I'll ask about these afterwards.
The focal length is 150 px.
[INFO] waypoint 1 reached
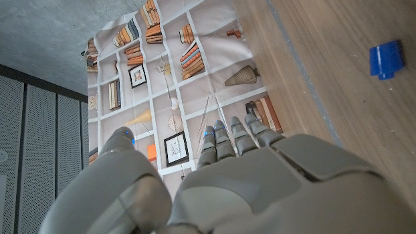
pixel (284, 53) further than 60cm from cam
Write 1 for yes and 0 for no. 0
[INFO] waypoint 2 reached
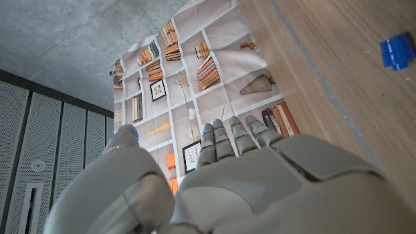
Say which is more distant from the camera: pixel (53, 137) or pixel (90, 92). pixel (90, 92)
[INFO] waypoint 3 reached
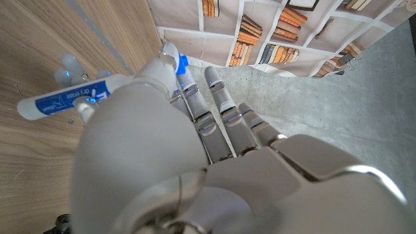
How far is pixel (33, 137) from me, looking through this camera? 28.0cm
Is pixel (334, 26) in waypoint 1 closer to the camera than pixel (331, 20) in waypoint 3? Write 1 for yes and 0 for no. 1
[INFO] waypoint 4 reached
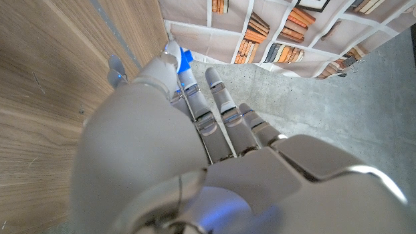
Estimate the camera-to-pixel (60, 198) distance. 34.3cm
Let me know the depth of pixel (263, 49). 74.1cm
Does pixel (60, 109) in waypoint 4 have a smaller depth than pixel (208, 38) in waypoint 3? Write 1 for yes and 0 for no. 1
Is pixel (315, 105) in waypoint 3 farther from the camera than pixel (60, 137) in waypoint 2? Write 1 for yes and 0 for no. 0
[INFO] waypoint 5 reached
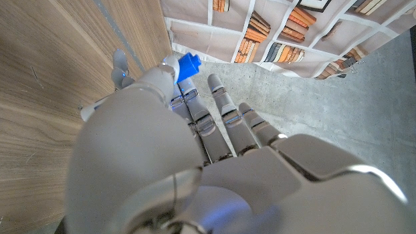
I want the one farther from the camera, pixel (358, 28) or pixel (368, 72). pixel (368, 72)
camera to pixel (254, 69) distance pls 96.5cm
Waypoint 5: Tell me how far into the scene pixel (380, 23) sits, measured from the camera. 52.6cm
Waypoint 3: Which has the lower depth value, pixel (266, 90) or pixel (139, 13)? pixel (139, 13)
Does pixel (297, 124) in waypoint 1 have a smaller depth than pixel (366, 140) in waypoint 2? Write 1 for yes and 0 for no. 0
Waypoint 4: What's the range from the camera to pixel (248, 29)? 66.1cm
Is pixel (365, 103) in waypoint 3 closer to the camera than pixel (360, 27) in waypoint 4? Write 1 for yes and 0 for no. 0
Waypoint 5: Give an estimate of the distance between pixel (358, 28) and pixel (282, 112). 44.8cm
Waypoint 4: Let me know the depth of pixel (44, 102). 26.9cm
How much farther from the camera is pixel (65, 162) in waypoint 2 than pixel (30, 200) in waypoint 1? 19.1cm
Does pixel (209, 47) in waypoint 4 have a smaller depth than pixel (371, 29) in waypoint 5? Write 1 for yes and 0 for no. 0
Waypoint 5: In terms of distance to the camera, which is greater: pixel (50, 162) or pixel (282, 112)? pixel (282, 112)
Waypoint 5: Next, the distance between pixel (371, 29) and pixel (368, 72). 63.6cm
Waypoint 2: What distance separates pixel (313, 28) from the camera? 26.2cm
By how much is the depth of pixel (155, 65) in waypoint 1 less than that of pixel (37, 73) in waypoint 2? 34.1cm
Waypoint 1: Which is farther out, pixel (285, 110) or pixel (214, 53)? pixel (214, 53)
